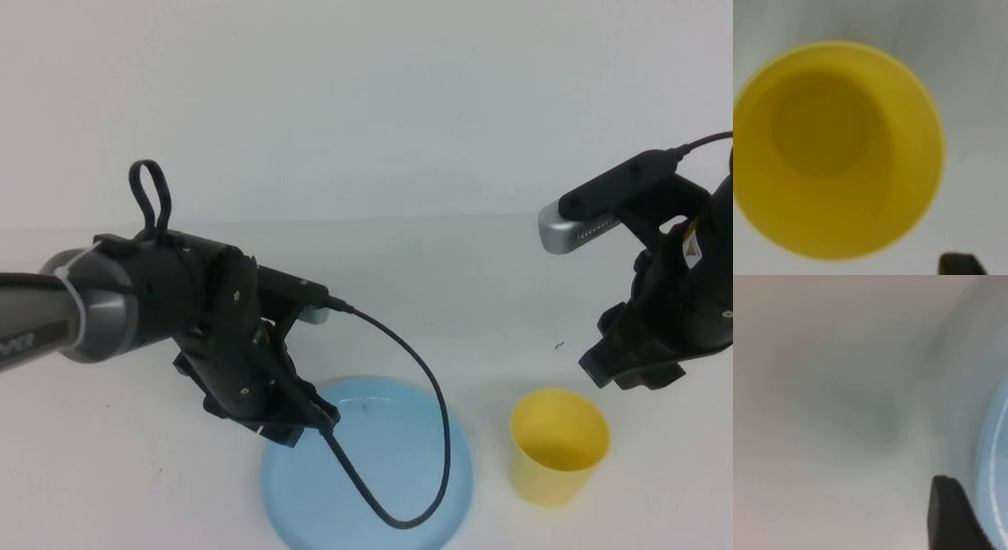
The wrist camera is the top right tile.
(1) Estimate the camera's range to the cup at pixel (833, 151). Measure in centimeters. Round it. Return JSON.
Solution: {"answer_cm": 30}
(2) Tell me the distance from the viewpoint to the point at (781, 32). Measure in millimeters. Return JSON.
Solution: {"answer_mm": 290}
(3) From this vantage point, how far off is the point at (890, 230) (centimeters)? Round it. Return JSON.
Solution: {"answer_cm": 24}
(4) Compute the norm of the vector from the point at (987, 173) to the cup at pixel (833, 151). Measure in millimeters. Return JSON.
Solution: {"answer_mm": 86}
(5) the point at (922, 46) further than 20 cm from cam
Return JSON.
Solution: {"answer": true}
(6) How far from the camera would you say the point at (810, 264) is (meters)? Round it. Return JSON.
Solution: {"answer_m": 0.31}
